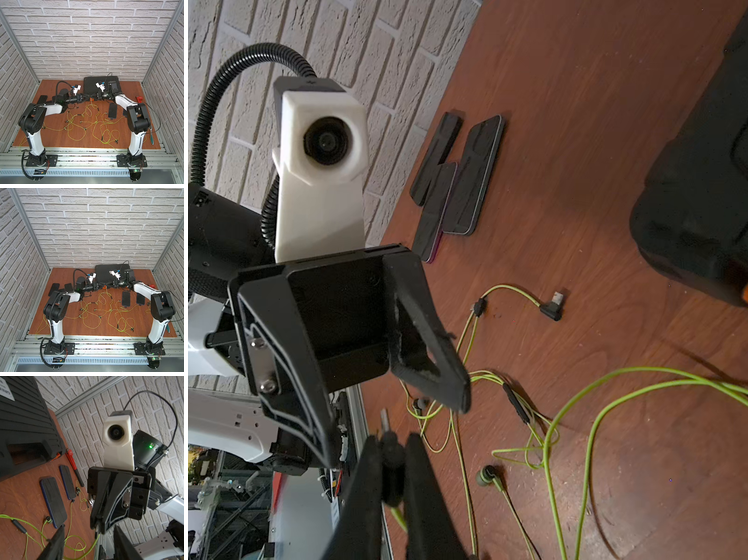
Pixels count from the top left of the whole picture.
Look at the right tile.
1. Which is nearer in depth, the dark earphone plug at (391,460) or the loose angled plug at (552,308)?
The dark earphone plug.
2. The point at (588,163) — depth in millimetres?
Around 299 millimetres.
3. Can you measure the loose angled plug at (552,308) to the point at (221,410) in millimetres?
Around 484 millimetres.
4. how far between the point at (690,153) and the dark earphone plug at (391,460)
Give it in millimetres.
Around 169 millimetres.
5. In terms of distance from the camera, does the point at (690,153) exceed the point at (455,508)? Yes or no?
No.
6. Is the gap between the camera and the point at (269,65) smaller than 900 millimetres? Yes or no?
Yes.
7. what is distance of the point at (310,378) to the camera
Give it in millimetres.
Around 111 millimetres.
